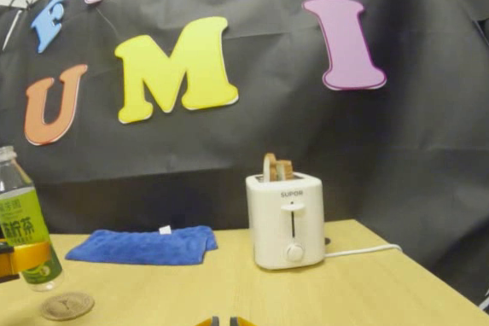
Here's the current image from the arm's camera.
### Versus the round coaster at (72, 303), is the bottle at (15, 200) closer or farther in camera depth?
closer

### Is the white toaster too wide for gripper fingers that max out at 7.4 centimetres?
yes

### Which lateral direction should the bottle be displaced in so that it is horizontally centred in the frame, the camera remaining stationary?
right

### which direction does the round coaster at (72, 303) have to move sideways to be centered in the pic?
right

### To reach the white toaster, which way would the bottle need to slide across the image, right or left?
right

